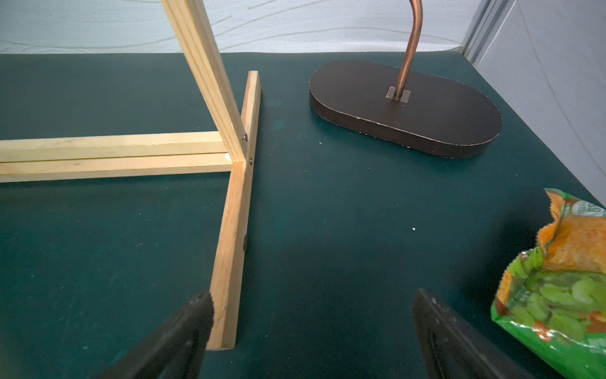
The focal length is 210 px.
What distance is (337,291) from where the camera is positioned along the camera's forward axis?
15.3 centimetres

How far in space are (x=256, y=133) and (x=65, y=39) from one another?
42.6 centimetres

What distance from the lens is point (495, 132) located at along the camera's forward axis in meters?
0.226

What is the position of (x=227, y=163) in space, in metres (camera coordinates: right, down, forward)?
(-0.077, -0.020, 0.204)

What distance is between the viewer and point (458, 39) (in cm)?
36.9

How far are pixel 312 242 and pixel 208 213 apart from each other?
0.094 metres

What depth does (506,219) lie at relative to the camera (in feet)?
0.618

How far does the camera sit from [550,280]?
12.4cm

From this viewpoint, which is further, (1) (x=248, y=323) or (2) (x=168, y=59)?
(2) (x=168, y=59)

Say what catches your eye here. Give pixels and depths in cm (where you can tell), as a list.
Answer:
- metal stand (403, 108): 24.9 cm
- snack bag (564, 295)

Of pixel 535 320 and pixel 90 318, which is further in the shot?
pixel 90 318

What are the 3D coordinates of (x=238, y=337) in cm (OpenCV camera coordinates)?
(-4.4, 9.1, 13.6)

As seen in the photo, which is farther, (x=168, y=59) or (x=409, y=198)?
(x=168, y=59)

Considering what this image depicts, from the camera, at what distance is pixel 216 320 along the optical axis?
4.86 inches

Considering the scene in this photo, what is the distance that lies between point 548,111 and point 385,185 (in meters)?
0.267

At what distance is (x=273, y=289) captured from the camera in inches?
5.99

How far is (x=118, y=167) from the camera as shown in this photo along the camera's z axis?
0.667 ft

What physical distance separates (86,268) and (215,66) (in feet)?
0.556
